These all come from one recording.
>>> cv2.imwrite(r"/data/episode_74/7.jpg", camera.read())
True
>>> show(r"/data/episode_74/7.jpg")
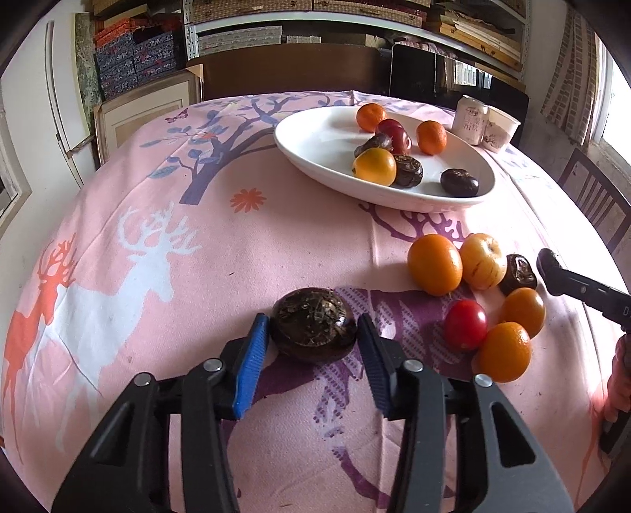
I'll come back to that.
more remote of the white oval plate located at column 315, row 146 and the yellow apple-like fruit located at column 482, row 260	The white oval plate
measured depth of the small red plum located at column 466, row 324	11.1 cm
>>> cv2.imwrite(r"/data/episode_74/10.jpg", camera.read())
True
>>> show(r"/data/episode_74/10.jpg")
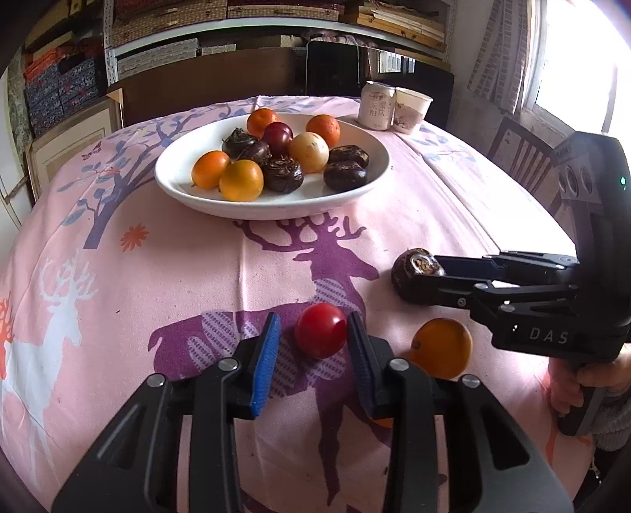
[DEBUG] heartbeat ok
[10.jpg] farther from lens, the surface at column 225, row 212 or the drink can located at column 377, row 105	The drink can located at column 377, row 105
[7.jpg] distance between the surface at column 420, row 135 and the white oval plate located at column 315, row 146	13.5 cm
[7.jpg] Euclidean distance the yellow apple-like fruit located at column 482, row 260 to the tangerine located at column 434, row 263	4.0 cm
